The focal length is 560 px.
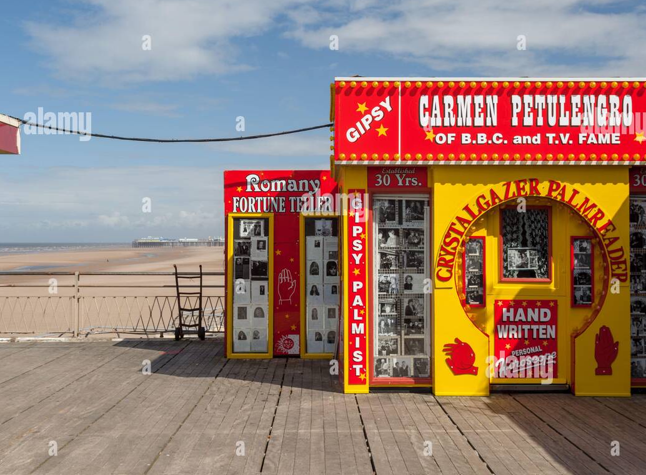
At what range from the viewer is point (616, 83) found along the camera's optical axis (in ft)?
26.4

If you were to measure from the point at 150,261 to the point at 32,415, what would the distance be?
164 ft

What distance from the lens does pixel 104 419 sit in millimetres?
7156

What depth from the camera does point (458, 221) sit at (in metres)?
8.16

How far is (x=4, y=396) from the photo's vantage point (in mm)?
8358

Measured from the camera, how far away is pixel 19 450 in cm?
608

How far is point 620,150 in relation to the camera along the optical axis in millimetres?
8011

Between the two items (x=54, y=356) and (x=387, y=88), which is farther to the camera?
(x=54, y=356)

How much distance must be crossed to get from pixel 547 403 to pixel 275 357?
5.20 m

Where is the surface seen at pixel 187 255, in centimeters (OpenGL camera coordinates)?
(-1724, -230, -7109)

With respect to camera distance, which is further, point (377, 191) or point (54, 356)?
point (54, 356)

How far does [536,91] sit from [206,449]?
657 cm

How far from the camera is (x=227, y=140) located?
1277 centimetres

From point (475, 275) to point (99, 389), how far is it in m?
5.97

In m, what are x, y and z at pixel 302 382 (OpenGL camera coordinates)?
(-0.34, -2.35, -9.03)

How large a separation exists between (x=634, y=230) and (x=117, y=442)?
25.2ft

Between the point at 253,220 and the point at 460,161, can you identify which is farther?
the point at 253,220

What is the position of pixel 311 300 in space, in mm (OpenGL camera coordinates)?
(-222, -1230, -10865)

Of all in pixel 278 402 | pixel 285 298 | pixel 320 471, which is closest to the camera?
pixel 320 471

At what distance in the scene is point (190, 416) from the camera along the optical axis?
7226mm

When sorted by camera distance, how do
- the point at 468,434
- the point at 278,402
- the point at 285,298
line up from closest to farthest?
the point at 468,434, the point at 278,402, the point at 285,298

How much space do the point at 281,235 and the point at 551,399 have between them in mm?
5581

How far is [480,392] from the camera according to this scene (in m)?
8.14
